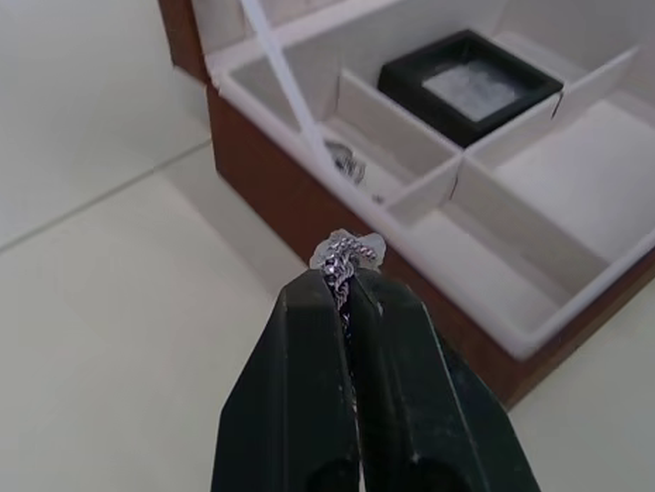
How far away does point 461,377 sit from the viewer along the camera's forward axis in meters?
0.071

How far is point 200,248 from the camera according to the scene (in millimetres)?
256

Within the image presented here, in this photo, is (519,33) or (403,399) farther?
(519,33)

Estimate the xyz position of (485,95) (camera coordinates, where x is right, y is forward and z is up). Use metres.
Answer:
(0.088, 0.317, 0.085)

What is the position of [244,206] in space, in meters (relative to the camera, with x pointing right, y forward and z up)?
(-0.041, 0.270, 0.019)

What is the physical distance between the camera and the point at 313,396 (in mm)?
63

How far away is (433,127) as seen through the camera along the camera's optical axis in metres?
0.292

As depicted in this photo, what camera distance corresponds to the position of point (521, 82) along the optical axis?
1.021 ft

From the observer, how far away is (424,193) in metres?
0.260

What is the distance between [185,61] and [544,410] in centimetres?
20.5

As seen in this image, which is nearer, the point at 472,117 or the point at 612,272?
the point at 612,272

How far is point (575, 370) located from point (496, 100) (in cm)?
15.4

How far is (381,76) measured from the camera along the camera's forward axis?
1.019ft

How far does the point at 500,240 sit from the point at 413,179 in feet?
0.170

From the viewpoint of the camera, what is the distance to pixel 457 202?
10.77 inches

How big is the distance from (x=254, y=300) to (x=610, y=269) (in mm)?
135

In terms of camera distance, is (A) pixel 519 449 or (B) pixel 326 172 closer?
(A) pixel 519 449

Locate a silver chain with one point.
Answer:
(340,254)
